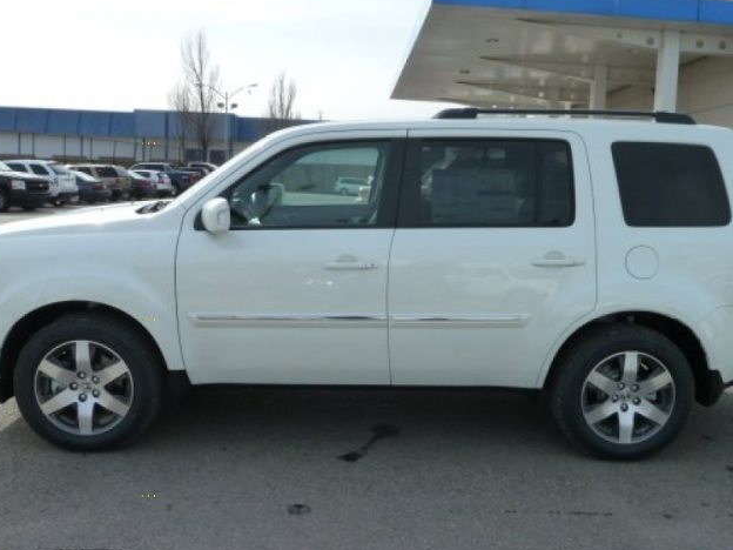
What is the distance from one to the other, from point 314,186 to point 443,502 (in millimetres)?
1922

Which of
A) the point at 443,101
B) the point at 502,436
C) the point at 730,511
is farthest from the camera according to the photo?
the point at 443,101

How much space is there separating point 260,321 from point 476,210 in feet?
4.55

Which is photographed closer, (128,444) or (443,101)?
(128,444)

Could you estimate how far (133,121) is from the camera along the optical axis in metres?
66.8

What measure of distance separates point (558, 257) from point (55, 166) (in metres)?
26.9

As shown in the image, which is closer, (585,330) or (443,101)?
(585,330)

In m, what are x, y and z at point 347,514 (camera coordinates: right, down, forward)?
(-0.09, 1.17, 3.68)

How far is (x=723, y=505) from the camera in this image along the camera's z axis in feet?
12.6

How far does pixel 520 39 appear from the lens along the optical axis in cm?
1711

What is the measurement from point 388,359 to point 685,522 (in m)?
1.73

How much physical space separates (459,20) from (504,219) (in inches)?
486

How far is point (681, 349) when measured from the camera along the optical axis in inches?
177

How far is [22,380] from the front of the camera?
4.31 metres

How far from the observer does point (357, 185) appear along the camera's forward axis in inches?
173

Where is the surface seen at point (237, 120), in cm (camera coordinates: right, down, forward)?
(-1136, -1367, 6552)

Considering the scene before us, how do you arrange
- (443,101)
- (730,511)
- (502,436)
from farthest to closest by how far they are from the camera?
1. (443,101)
2. (502,436)
3. (730,511)

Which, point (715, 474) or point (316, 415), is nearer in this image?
point (715, 474)

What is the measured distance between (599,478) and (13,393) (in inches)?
136

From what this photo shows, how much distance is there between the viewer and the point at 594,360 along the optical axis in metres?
4.24

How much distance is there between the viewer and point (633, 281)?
419 cm

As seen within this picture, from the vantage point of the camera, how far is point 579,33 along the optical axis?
51.0ft

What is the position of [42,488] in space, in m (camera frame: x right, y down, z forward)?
(-1.69, 1.11, 3.93)
